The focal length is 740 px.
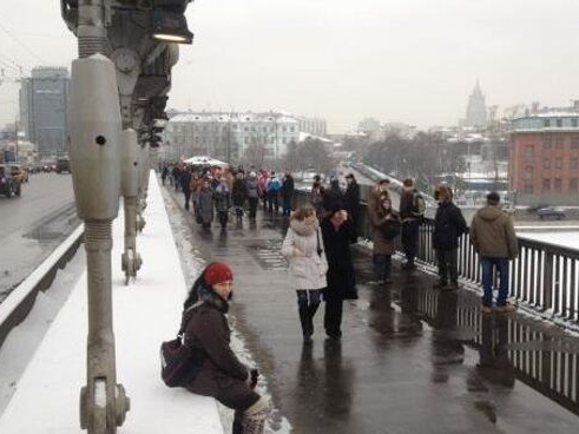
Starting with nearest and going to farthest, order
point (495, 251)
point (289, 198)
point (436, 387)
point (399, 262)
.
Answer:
point (436, 387) → point (495, 251) → point (399, 262) → point (289, 198)

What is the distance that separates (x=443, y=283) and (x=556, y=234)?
146ft

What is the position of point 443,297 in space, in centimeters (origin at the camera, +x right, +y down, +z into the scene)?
(230, 120, 1091)

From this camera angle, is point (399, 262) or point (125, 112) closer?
point (125, 112)

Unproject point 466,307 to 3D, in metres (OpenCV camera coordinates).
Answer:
(2.46, 1.26, 10.22)

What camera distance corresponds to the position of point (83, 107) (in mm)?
4472

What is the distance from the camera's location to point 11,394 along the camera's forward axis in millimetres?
6263

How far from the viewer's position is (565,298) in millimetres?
9384

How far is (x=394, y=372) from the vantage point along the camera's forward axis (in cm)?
724

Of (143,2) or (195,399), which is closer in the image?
(195,399)

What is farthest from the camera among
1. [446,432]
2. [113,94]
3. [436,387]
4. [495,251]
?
[495,251]

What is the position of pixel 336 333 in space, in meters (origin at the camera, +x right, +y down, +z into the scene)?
(0.56, 1.37, 8.68)

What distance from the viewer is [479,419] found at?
590 cm

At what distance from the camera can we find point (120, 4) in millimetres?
7597

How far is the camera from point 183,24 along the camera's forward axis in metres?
5.97

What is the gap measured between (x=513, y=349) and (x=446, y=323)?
4.48 ft

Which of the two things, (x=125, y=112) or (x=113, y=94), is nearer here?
(x=113, y=94)

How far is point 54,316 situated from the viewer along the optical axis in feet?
31.6

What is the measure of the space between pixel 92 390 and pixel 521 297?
7.37 meters

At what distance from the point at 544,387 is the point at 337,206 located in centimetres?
338

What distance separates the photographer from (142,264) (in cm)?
1226

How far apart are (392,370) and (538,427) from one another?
1.82 metres

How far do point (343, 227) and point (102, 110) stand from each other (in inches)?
188
